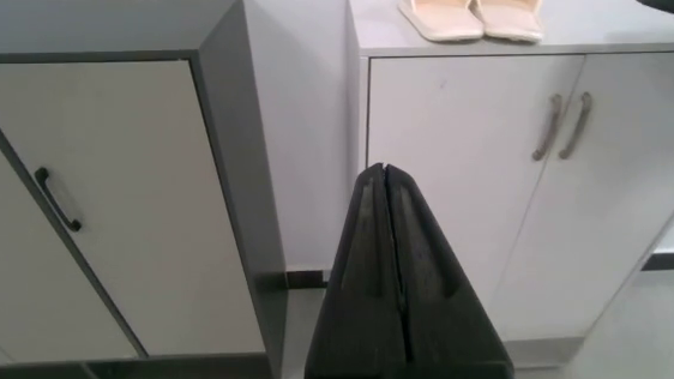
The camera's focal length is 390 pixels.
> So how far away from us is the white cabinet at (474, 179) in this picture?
around 51.6 cm
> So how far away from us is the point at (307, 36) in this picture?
around 65.2 cm
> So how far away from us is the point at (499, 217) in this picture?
around 55.5 cm
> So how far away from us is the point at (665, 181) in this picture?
around 53.5 cm
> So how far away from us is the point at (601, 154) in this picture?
around 50.4 cm
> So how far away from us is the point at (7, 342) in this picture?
around 65.7 cm
